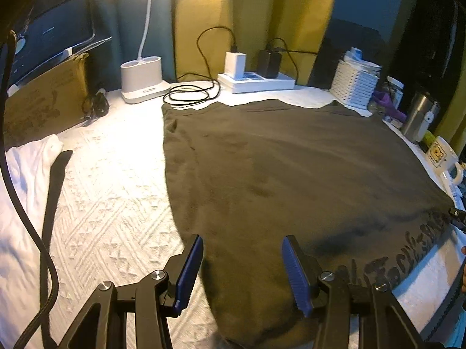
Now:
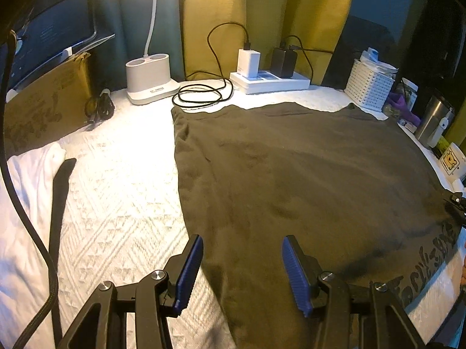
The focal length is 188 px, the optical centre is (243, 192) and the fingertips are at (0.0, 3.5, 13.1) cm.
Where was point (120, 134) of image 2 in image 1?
[114, 129]
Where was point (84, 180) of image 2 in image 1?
[79, 169]
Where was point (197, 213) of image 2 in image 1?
[180, 193]
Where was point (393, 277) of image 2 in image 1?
[377, 256]
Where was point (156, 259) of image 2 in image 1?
[141, 235]
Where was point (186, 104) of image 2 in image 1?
[175, 102]
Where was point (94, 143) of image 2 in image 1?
[90, 137]
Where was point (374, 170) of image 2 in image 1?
[354, 158]
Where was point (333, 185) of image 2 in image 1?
[310, 169]
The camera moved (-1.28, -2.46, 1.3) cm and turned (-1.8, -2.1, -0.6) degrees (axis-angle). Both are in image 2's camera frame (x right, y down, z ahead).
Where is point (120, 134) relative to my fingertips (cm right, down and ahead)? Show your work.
In image 1: (114, 129)
Lens distortion: too large to triangulate
Estimated depth ≈ 22.7 cm
Right of the camera ≈ -18.4 cm
Down from the camera ≈ -8.6 cm
From the fingertips = (right, down, depth) - fingertips = (-18.4, -8.6, 22.7) - (0.0, 3.5, 13.1) = (-18.4, -12.1, 9.6) cm
Would the fingertips close on that exact spot? no
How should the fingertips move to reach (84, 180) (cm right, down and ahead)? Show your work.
In image 1: (79, 169)
Lens distortion: too large to triangulate
Estimated depth ≈ 17.3 cm
Right of the camera ≈ -20.1 cm
Down from the camera ≈ -1.5 cm
From the fingertips = (right, down, depth) - fingertips = (-20.1, -1.5, 17.3) - (0.0, 3.5, 13.1) = (-20.1, -5.0, 4.2) cm
Would the fingertips close on that exact spot? no
